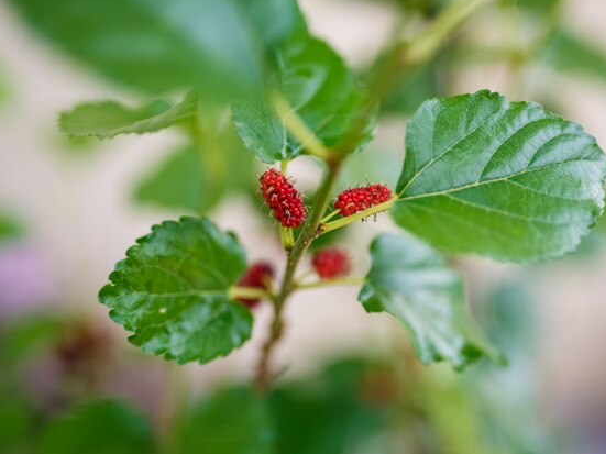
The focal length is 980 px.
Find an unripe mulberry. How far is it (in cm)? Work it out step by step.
Location: (282, 198)
Edges: (265, 172), (299, 225)
Size in the image = √((299 − 265)² + (225 − 172)²) = 63 px
True size ≈ 1.9 cm
Depth = focal length × true size / size in the image = 980 × 1.9 / 63 = 29.6 cm
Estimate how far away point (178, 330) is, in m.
0.306
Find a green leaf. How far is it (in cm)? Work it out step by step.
Location: (499, 178)
Edges: (405, 165), (603, 194)
Size in the image = √((603 − 405)² + (194 − 165)²) = 200 px
True size ≈ 6.0 cm
Depth = focal length × true size / size in the image = 980 × 6.0 / 200 = 29.4 cm
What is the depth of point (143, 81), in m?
0.227
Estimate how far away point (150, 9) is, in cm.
23.0
